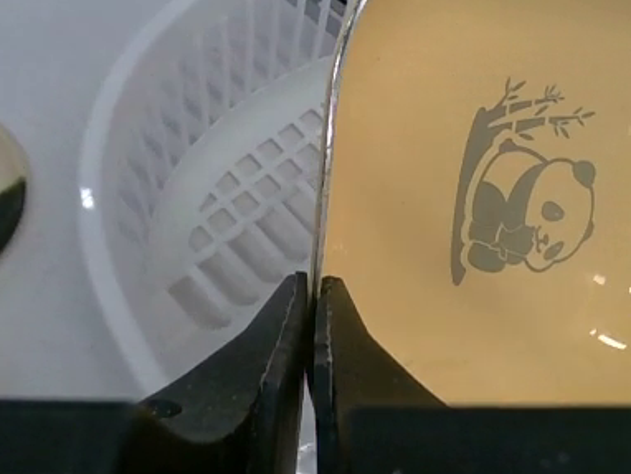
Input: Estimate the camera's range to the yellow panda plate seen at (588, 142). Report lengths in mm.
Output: 195 mm
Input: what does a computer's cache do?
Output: It keeps frequently used data close at hand so it can be accessed faster.
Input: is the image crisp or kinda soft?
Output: a bit soft and grainy
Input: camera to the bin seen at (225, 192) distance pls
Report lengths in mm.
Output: 480 mm
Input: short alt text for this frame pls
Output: Gripper at the rim of a panda-print item
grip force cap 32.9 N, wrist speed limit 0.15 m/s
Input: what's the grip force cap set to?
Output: 32.9 N
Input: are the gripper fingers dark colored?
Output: yes, they're dark
